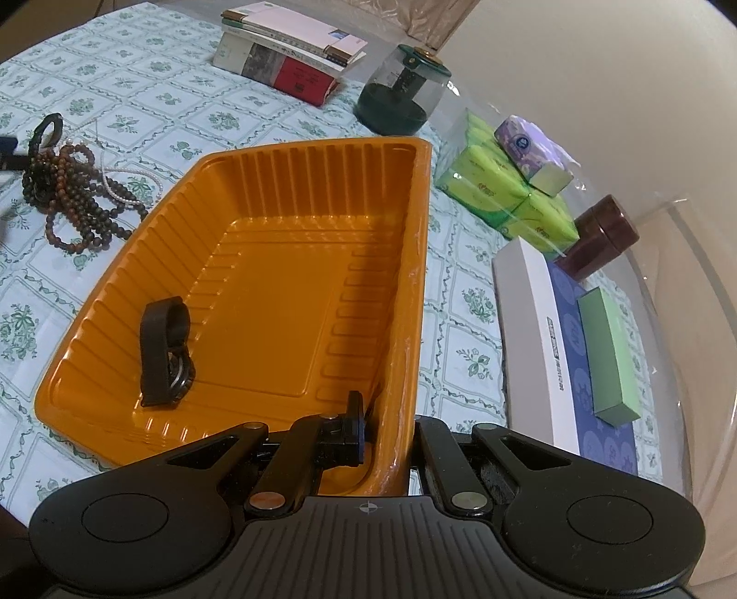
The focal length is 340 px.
(1) For this image, determine the depth of the surface at (207, 310).
Solution: 236 mm
(2) Is the surface at (620, 269) in front of the surface at (440, 167), as seen from the camera? True or false?
Solution: False
(3) How far is the surface at (592, 67) located from the surface at (620, 269)?
Solution: 793 mm
(4) I'd like to know the distance between the surface at (207, 310) and the surface at (440, 167).
Solution: 449 mm
(5) Is the surface at (592, 67) farther from the camera than the surface at (182, 148)? True or false?
Solution: True
(6) Please determine whether the surface at (463, 206) is closer to the camera than the surface at (201, 297). True or false?
Solution: False
(7) What is the direct line distance between the surface at (463, 206) and the surface at (201, 297)?
Solution: 417 mm
